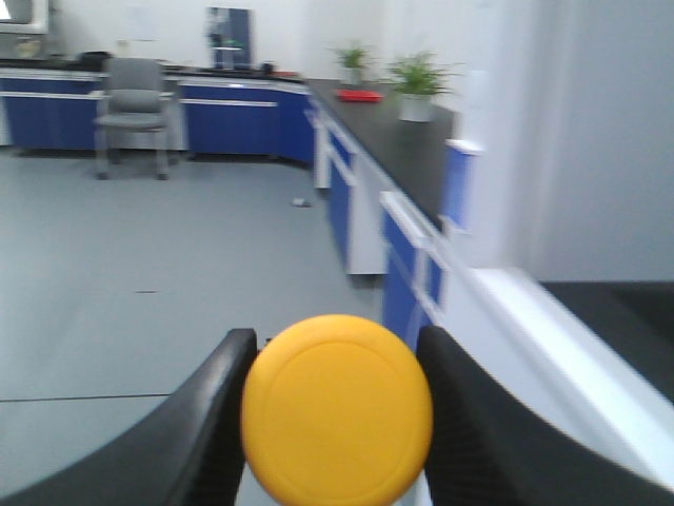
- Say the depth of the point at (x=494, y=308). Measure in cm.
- Approximately 60.8cm.
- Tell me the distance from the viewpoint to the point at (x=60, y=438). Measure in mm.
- Close to 1542mm.
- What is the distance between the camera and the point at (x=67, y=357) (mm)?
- That's 1915mm.
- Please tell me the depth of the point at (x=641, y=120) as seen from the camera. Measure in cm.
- About 65.9cm.
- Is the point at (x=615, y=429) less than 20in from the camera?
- Yep.
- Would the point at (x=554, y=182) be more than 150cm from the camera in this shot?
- Nope.
